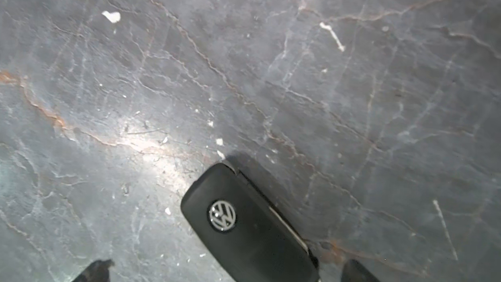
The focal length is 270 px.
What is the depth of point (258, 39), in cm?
13.0
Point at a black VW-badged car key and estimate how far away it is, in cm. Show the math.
Location: (258, 249)
Endpoints: (224, 268), (281, 217)
Size in pixels = √((281 − 224)² + (268 − 217)²) = 76 px
True size ≈ 3.3 cm
Depth = focal length × true size ÷ size in pixels = 270 × 3.3 ÷ 76 = 11.7 cm
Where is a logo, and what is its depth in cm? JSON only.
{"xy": [221, 210], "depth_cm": 11.8}
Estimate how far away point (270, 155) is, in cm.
12.9
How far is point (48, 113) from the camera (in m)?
0.162
